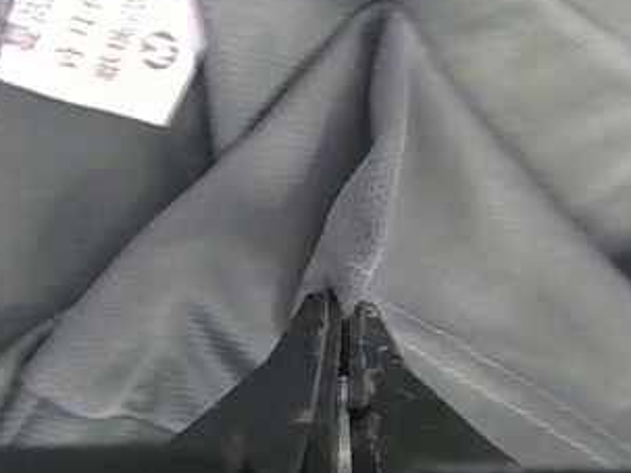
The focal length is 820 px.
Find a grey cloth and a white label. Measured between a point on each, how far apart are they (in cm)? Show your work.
Grey cloth: pixel (611, 13), depth ≈ 16.4 cm
White label: pixel (101, 40), depth ≈ 13.2 cm
Gap in the image plane ≈ 9.4 cm
Depth gap = 16.4 - 13.2 = 3.2 cm
Total distance = sqrt(gap in the image plane^2 + depth gap^2) = sqrt(9.4^2 + 3.2^2) = 9.9 cm
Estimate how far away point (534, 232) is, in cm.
17.4
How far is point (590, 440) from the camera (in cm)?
21.1
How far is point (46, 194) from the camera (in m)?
0.14
